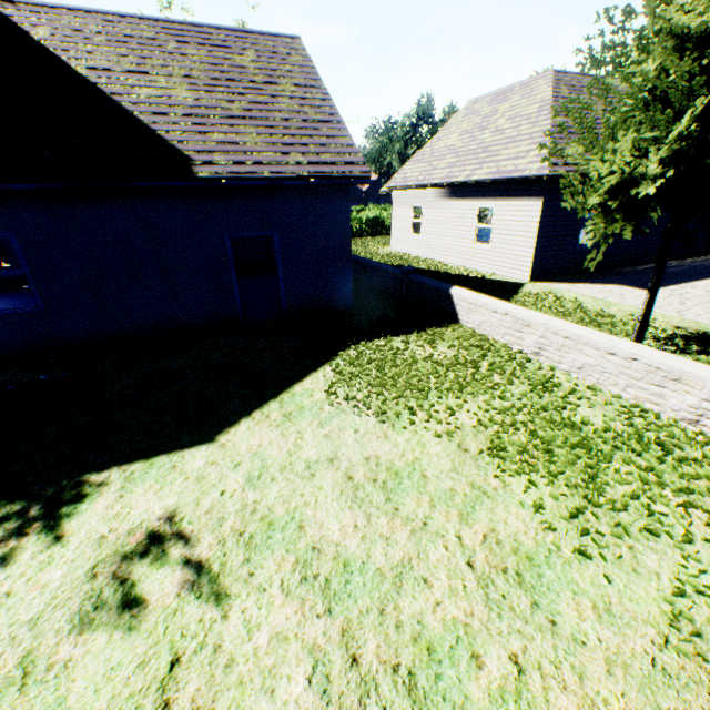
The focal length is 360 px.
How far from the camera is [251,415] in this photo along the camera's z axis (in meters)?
5.37

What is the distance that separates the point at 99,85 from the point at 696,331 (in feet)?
48.2

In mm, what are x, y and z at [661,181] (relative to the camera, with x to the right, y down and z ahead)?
(4486, -2539, 5191)

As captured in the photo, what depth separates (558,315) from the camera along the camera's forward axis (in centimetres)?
905

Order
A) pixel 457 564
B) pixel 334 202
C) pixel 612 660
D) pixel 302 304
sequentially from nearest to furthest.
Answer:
pixel 612 660 < pixel 457 564 < pixel 334 202 < pixel 302 304

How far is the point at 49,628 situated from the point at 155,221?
7.37 m

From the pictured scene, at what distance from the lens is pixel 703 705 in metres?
2.22

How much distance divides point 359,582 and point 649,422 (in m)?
4.48

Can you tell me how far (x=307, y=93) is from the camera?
33.2ft

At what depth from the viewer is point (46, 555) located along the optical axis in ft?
10.9

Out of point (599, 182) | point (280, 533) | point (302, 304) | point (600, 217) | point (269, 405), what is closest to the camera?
point (280, 533)

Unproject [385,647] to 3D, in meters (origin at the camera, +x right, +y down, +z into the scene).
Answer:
(0.22, 2.11, 2.56)

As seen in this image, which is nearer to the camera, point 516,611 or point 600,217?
point 516,611

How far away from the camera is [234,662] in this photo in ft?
8.19

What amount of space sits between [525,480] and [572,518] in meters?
0.57

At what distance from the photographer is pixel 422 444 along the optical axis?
4.63m

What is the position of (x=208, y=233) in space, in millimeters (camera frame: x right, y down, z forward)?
(-3406, -2815, 8227)

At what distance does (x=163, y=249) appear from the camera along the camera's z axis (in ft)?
26.2

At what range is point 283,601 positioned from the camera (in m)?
2.87

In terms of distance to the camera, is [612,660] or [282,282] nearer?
[612,660]

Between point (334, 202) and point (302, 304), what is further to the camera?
point (302, 304)

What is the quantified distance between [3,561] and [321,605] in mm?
2990

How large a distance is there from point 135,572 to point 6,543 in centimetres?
149
